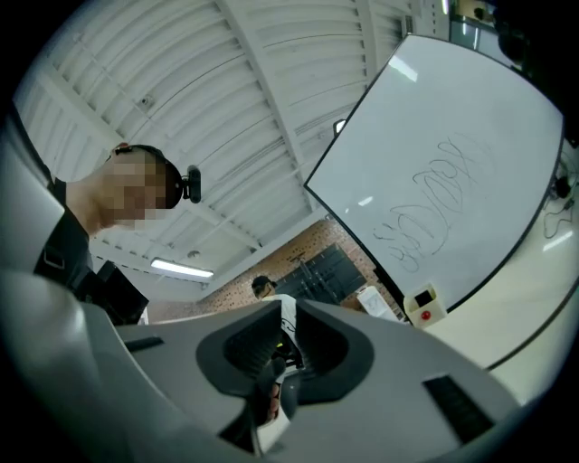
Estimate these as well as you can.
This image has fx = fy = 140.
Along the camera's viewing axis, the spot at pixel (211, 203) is one hundred eighty-five centimetres out.
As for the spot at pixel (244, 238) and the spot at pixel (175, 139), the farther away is the spot at pixel (244, 238).
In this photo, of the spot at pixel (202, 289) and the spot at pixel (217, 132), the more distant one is the spot at pixel (202, 289).
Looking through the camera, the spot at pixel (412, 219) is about thirty-nine centimetres away.
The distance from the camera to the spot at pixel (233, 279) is two hundred ninety-nine centimetres.
